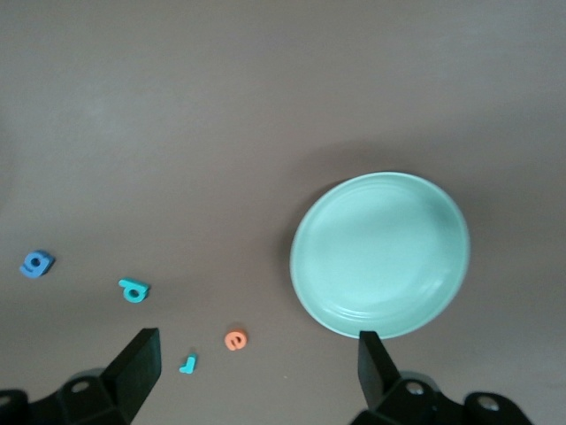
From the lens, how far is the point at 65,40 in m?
0.33

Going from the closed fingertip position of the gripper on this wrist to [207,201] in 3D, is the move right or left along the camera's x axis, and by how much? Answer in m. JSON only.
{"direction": "left", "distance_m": 0.075}

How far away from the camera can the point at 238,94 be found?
1.151 ft

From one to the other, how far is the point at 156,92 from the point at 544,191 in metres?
0.44

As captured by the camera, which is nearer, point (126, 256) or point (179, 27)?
point (179, 27)

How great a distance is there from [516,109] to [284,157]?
0.25 metres

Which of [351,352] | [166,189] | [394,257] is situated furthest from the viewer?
[351,352]

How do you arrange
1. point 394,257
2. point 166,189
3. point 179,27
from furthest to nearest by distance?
point 394,257 > point 166,189 > point 179,27

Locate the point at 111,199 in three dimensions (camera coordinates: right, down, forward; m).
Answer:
(-0.191, -0.016, 0.375)

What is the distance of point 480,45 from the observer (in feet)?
1.14

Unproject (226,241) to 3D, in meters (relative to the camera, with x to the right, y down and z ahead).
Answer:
(-0.067, 0.031, 0.391)

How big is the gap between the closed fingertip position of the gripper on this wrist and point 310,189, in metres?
0.23

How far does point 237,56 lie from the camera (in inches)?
13.44

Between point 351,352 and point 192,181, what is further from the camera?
point 351,352

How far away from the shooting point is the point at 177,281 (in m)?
0.40

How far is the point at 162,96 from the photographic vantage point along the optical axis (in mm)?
349

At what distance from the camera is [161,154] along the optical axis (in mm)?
364

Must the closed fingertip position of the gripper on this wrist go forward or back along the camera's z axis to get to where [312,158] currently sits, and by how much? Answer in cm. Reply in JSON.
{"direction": "forward", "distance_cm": 20.6}

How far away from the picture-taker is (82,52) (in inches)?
13.21

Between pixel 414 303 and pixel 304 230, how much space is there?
16.6 centimetres

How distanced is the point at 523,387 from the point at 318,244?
35.4 centimetres

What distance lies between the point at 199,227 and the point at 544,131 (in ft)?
1.30

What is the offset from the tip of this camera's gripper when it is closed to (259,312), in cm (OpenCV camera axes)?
(-2.0, 6.0, 25.2)

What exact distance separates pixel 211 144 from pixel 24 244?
0.802 feet

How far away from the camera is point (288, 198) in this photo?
38.1 centimetres

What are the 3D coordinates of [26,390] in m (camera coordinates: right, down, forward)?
(-0.328, 0.224, 0.432)

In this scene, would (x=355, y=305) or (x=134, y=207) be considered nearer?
(x=134, y=207)
